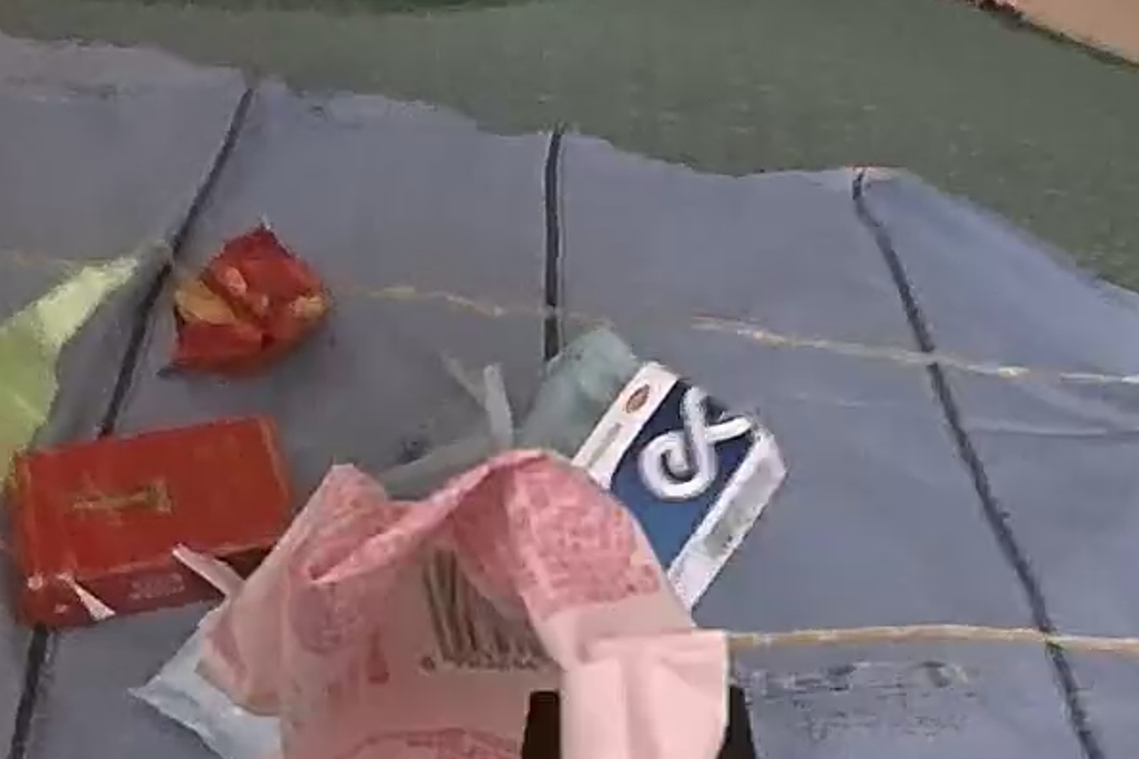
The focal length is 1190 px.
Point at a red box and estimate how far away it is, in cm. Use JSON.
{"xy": [100, 512], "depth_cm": 33.6}
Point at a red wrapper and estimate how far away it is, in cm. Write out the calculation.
Position in the image: (250, 304)
Edges: (173, 368), (300, 262)
Size in pixels = √((300 − 173)² + (368 − 262)²) = 165 px
Physical size ≈ 6.2 cm
Depth = focal length × physical size ÷ size in pixels = 1190 × 6.2 ÷ 165 = 44.7 cm
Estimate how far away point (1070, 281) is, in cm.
56.2
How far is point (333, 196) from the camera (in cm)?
51.9
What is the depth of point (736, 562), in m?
0.398
